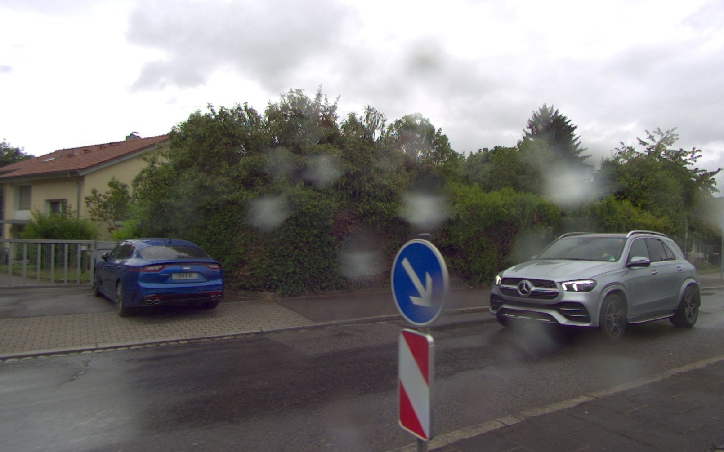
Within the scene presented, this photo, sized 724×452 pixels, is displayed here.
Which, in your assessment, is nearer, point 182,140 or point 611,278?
point 611,278

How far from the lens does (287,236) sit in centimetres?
1056

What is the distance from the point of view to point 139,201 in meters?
14.7

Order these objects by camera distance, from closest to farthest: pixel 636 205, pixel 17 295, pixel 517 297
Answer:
pixel 517 297 < pixel 17 295 < pixel 636 205

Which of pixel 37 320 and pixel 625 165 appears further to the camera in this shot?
pixel 625 165

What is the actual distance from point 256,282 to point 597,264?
728 centimetres

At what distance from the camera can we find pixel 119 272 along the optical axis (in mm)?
7531

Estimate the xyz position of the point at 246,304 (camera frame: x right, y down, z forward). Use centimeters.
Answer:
(-245, 159, 925)

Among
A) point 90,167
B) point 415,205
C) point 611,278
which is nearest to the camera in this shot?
point 611,278

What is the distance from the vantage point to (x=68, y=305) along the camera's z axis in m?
8.37

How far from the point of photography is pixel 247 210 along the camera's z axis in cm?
1054

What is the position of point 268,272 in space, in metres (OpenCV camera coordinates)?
(-2.25, 1.06, 10.51)

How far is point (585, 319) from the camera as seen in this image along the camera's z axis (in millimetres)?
7059

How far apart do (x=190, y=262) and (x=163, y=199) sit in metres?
4.19

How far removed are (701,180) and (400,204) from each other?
3609 cm

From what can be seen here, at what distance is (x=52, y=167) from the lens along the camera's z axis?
23.4 m

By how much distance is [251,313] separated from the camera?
8.37 meters

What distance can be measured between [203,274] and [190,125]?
428 cm

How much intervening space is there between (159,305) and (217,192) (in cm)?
347

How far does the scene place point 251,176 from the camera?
10.9m

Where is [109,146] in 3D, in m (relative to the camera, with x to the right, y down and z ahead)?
(-15.58, -4.74, 27.12)

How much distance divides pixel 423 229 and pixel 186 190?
6.55 meters

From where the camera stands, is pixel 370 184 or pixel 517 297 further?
pixel 370 184
